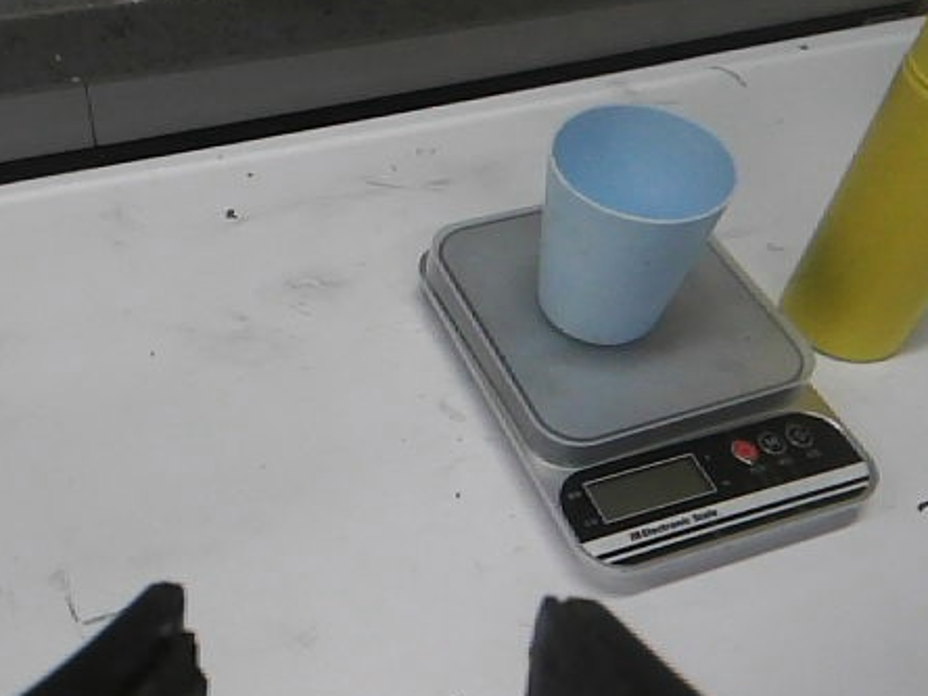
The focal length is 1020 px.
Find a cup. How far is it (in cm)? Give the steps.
Pixel: (640, 178)
Opposite edges: (562, 328), (670, 113)
Apparent span = √((670 - 562)² + (328 - 113)²) = 241 px
True span ≈ 10.0 cm
Distance from the camera = focal length × true span / apparent span = 1020 × 10.0 / 241 = 42.3 cm
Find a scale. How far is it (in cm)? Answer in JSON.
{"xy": [682, 450], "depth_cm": 44.8}
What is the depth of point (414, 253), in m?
0.550
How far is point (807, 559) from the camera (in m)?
0.443
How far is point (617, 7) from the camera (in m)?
0.638
